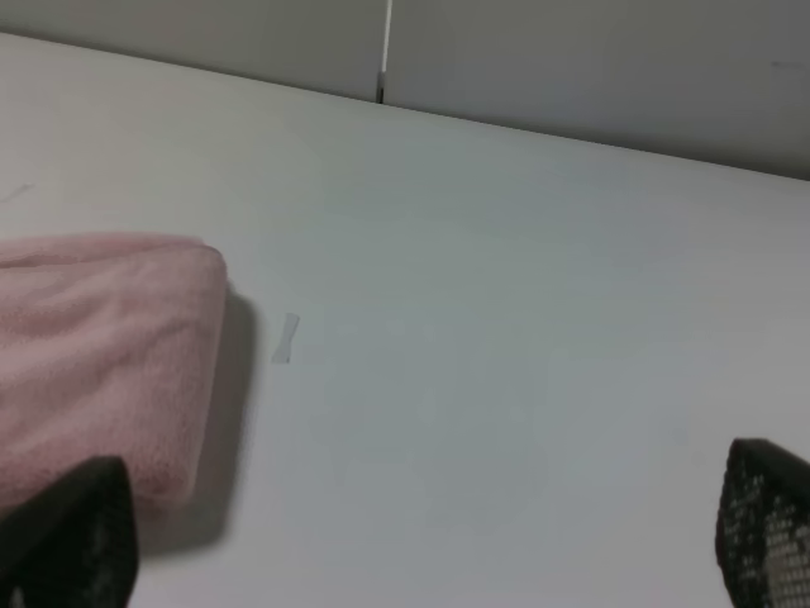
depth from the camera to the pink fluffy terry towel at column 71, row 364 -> ~35.9 centimeters
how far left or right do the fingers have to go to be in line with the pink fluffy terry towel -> left 15.7 centimeters
